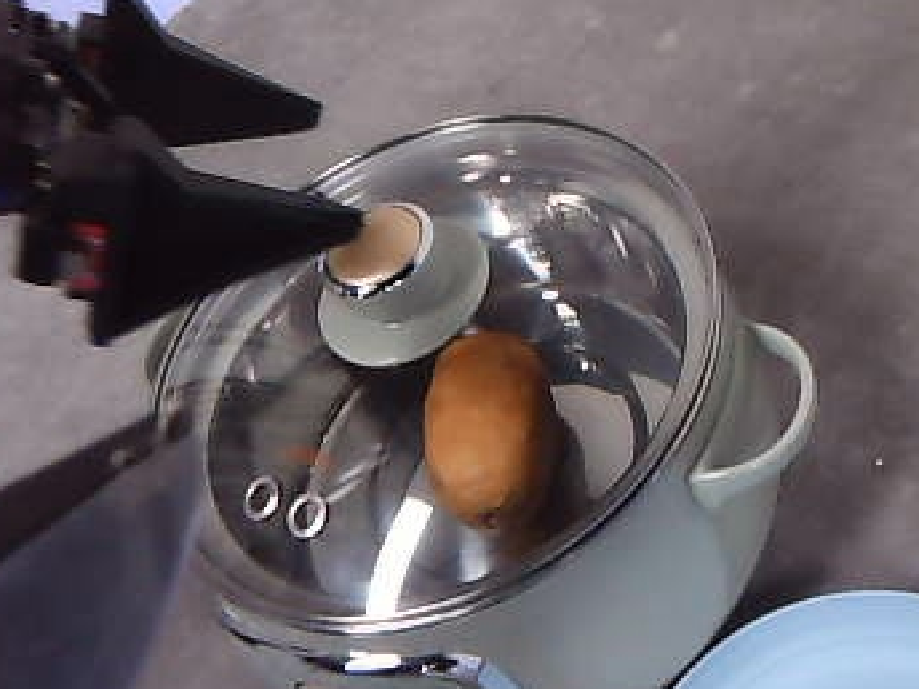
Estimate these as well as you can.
Question: Pulled directly away from the camera, would the lid lead the way ahead of the potato?
Answer: no

Question: At a constant speed, which of the potato or the lid would the camera reach later if heading straight for it?
Answer: the potato

